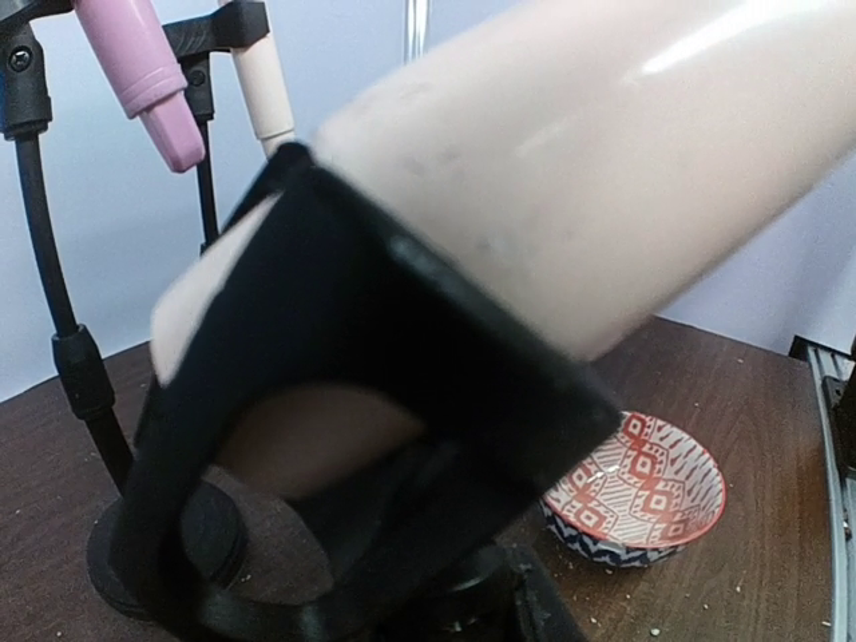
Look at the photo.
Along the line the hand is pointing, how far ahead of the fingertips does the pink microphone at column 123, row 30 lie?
4.1 inches more.
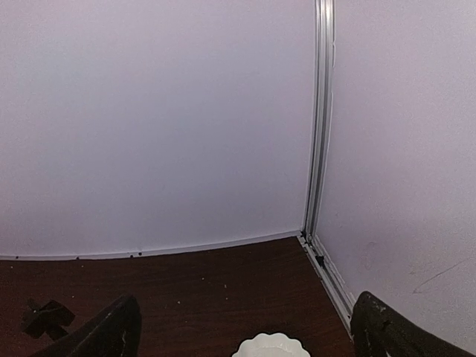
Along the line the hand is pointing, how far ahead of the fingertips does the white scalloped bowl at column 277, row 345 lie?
6.5 inches more.
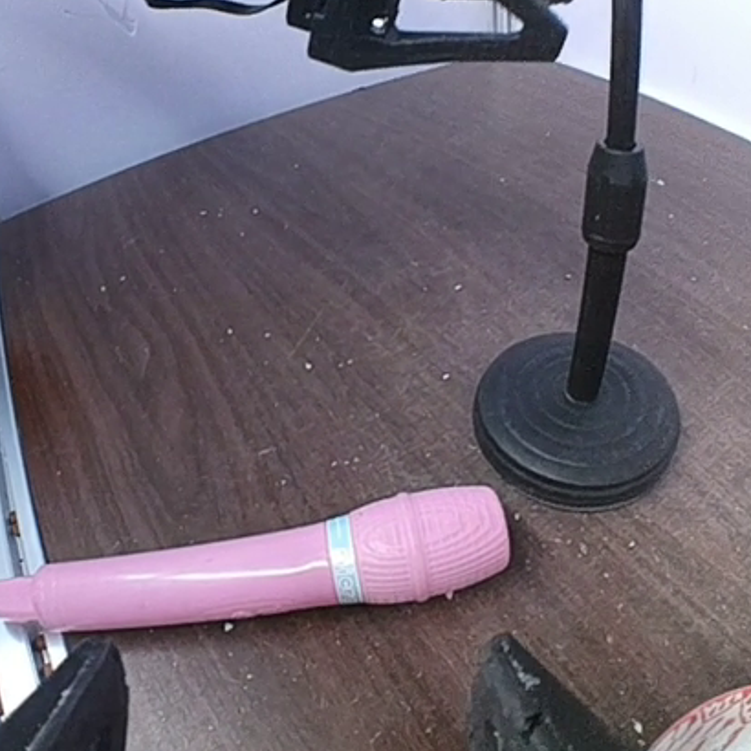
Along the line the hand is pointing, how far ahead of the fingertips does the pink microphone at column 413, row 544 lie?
4.2 inches more.
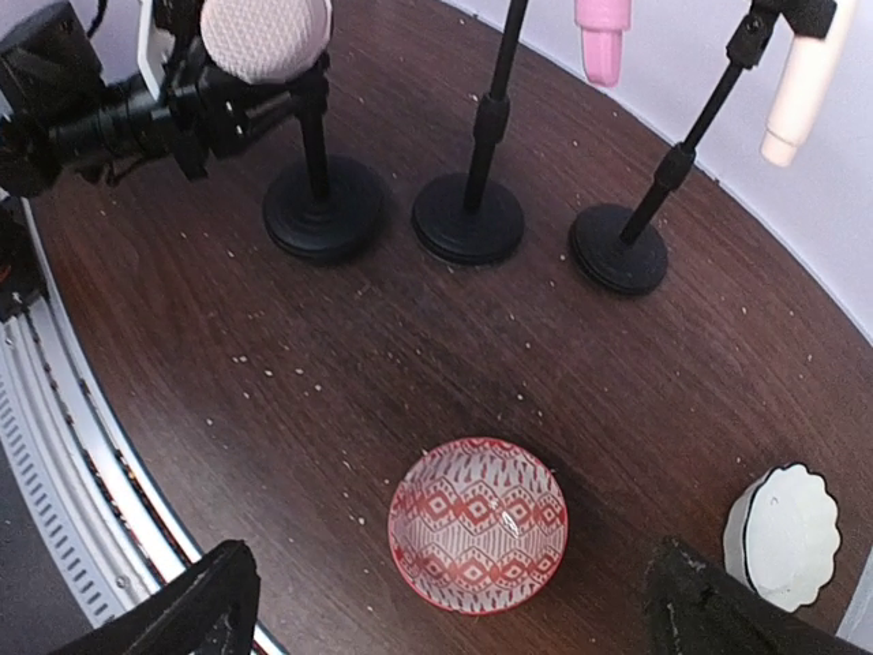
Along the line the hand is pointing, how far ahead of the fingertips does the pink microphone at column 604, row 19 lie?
7.2 inches more.
